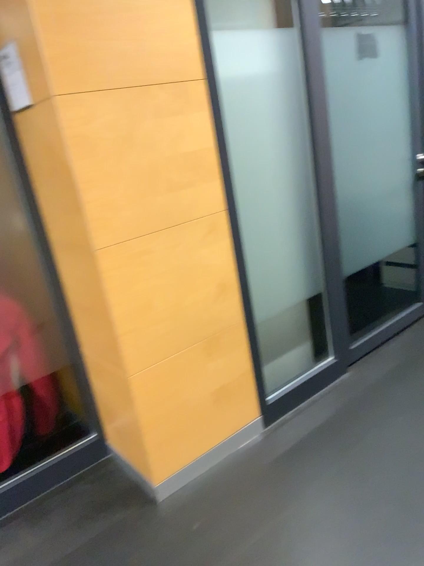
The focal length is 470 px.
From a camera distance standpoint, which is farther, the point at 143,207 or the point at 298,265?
the point at 298,265

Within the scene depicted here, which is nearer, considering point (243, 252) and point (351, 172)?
point (243, 252)

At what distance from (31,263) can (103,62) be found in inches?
33.9

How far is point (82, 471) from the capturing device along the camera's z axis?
2.21 metres

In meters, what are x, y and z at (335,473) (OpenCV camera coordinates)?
(0.50, 0.79, 1.91)

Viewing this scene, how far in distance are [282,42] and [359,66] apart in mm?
580

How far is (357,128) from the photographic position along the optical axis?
8.20ft

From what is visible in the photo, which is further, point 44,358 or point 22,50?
point 44,358

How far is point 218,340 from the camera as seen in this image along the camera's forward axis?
203 cm

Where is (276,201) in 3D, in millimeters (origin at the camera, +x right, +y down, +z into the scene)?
(310, -359, 2252)

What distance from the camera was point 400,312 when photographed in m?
3.23

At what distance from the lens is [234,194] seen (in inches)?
82.4

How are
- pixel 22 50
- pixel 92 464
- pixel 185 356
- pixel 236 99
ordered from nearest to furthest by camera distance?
pixel 22 50
pixel 185 356
pixel 236 99
pixel 92 464

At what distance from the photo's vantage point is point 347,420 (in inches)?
87.8

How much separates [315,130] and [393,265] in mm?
1694

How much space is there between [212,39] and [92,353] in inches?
54.2

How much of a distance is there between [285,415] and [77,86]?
5.71 feet

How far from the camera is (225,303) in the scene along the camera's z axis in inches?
79.6

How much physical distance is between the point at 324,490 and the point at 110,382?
0.94 meters

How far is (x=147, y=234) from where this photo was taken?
1.74 metres

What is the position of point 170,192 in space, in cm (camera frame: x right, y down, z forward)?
(-15, -32, 178)

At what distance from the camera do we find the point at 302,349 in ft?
8.79

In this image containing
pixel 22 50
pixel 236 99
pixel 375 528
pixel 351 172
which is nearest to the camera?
pixel 22 50
